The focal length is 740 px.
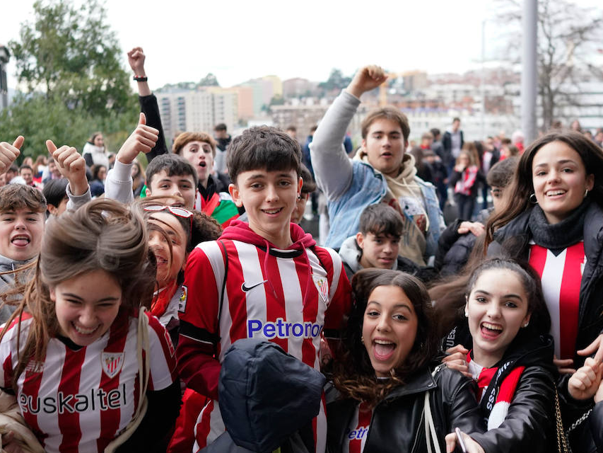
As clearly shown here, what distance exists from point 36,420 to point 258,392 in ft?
2.46

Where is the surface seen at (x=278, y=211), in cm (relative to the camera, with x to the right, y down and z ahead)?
(-8, -5, 263)

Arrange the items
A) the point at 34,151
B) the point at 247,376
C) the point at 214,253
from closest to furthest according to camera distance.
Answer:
the point at 247,376, the point at 214,253, the point at 34,151

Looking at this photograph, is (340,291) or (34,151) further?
(34,151)

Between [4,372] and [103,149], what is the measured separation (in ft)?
43.3

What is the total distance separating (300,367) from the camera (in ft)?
7.14

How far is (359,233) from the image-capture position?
4.17m

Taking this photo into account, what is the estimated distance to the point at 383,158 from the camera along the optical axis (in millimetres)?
4521

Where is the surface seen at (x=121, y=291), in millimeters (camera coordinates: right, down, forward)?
(-555, 200, 2276)

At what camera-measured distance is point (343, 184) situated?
174 inches

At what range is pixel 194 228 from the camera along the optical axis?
3.44 meters

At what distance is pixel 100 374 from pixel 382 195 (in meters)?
2.48

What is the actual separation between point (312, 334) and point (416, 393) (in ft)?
1.40

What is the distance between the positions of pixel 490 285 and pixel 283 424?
910 millimetres

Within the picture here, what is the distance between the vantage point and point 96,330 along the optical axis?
2309mm

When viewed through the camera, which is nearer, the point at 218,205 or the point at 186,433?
the point at 186,433

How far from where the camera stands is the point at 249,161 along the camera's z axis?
265cm

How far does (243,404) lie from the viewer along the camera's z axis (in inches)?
83.3

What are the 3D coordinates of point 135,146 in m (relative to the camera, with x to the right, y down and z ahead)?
(-0.68, -0.33, 3.04)

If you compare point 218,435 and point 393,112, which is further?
point 393,112

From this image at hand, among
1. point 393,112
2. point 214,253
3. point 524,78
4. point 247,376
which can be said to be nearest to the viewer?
point 247,376

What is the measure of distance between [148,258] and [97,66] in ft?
143

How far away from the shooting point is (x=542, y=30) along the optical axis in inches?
1335
